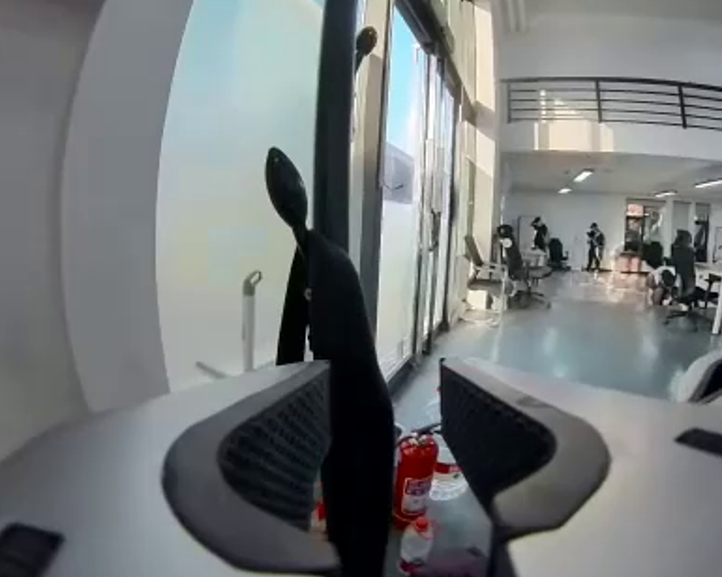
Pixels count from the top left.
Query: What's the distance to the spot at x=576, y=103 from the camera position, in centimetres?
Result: The camera is 315.1 cm from the spot at x=576, y=103.
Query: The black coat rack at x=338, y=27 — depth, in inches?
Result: About 5.4 in from the camera.
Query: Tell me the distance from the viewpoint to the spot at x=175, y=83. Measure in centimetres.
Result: Around 47.7 cm.
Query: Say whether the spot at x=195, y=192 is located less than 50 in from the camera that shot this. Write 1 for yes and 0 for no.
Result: 1
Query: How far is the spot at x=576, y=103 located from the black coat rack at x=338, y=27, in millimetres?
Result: About 5346 mm apart.
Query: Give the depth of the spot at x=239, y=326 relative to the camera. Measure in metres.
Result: Depth: 0.807 m.
